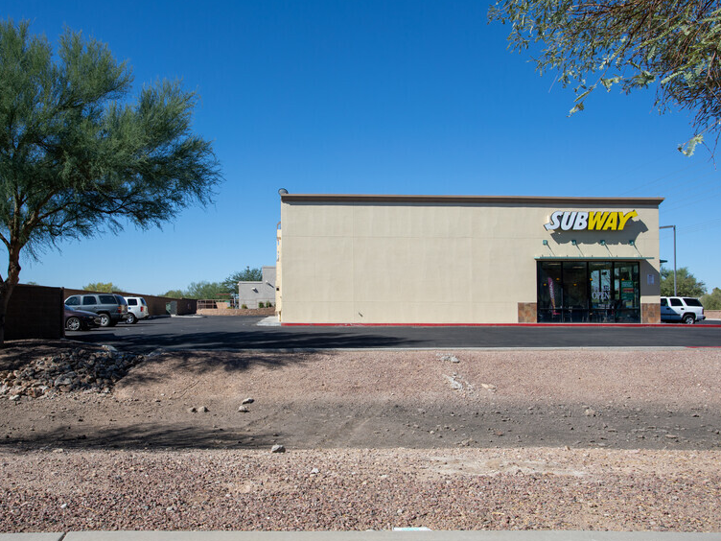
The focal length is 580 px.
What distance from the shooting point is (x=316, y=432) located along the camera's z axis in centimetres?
957

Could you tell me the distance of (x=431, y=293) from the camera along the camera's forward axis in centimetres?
2733

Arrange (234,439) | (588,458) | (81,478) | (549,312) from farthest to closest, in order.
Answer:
(549,312) → (234,439) → (588,458) → (81,478)

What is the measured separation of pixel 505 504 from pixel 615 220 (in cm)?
2605

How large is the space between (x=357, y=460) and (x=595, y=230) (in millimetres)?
24844

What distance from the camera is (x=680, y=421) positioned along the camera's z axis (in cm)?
1018

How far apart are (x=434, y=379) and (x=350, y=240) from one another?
1555cm

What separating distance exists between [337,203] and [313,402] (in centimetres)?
1720

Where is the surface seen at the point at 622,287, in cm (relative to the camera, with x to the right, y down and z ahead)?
(1295, 83, 2878)

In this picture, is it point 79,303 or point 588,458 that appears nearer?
point 588,458

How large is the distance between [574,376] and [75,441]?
9.81 metres

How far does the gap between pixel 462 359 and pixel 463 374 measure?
1.20 meters

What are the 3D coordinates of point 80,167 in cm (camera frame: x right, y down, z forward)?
(-628, -231, 1300)

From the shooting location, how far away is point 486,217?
91.1ft

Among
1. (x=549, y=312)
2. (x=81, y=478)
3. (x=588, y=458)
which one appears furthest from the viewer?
(x=549, y=312)

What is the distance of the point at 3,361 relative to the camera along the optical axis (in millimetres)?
12809

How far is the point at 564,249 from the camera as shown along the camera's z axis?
92.1 feet

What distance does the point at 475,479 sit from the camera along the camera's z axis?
5518 millimetres

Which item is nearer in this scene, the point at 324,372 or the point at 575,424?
the point at 575,424

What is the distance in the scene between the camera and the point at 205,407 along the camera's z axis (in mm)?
11022

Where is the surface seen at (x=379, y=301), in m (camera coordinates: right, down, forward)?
(0.88, 1.46, 27.26)

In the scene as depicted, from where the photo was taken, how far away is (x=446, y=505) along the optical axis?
464cm
